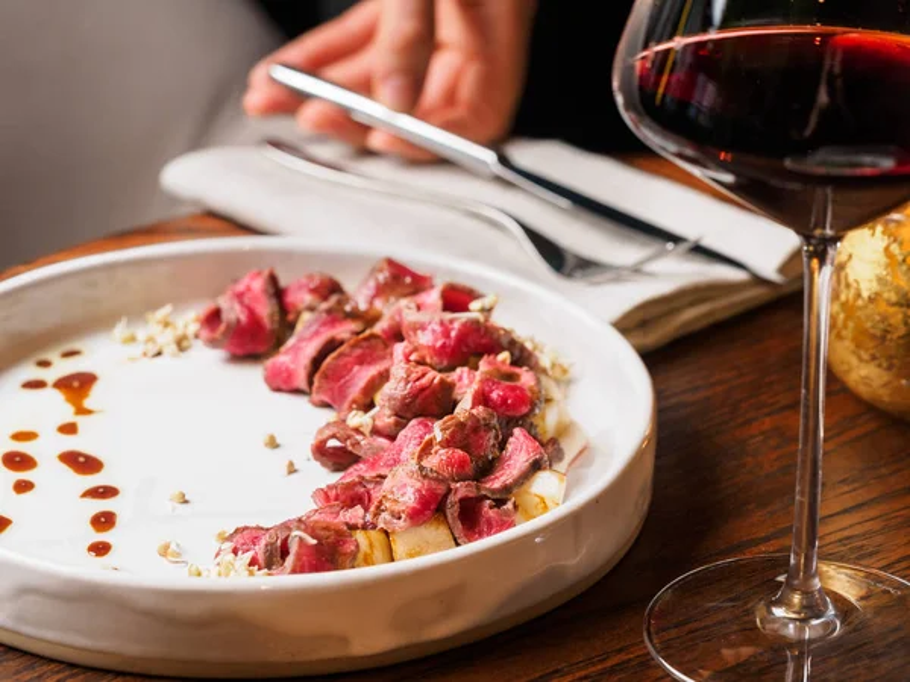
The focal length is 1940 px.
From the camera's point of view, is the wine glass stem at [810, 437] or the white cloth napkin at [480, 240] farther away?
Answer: white cloth napkin
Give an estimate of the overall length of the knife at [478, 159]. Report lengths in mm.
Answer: 232
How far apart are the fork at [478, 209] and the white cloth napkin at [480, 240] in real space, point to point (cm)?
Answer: 1.6
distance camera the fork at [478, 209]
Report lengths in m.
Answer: 0.783
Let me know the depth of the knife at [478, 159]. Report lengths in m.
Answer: 0.809
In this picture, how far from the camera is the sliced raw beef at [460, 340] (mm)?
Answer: 616
